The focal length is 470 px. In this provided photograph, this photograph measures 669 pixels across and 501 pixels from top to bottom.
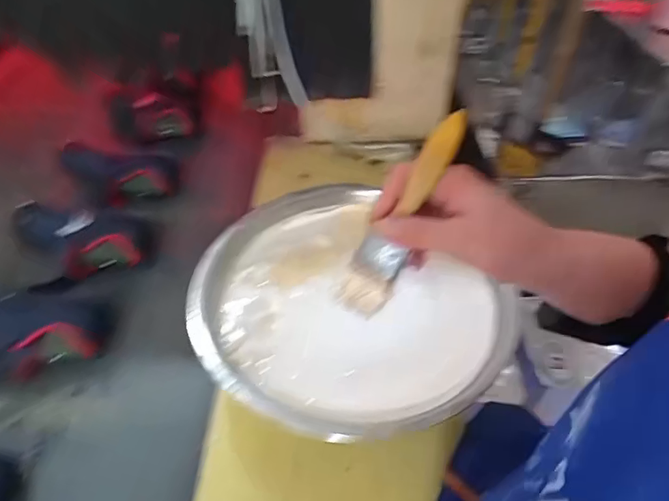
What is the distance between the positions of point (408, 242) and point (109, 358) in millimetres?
452

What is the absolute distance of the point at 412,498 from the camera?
1.408 feet

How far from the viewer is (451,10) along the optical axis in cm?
89.9

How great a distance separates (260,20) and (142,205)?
0.368 m

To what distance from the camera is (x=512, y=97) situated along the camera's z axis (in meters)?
1.102

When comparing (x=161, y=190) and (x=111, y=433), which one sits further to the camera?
(x=161, y=190)

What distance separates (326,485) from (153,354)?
292mm

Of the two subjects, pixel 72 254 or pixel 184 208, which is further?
pixel 184 208

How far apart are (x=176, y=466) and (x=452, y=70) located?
2.361 feet

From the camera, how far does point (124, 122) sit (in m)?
0.983

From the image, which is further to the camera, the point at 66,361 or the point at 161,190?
the point at 161,190

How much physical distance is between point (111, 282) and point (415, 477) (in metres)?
0.484

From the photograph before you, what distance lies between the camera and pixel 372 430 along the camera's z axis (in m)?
0.397

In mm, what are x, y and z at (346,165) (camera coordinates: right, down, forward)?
(22, -152, 843)

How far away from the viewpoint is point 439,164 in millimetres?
334

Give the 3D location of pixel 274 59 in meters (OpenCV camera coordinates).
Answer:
(-0.096, -0.312, 0.774)

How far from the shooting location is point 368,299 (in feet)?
1.109

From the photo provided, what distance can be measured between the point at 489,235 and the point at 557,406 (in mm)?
783

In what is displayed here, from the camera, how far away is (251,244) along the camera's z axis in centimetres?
57.5

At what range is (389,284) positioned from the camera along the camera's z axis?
339 mm

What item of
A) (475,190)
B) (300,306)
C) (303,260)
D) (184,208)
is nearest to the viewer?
(475,190)

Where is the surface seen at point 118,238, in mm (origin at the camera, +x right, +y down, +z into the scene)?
(-312, -18, 703)

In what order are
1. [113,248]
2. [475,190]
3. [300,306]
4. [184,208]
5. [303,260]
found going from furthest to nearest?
[184,208] → [113,248] → [303,260] → [300,306] → [475,190]
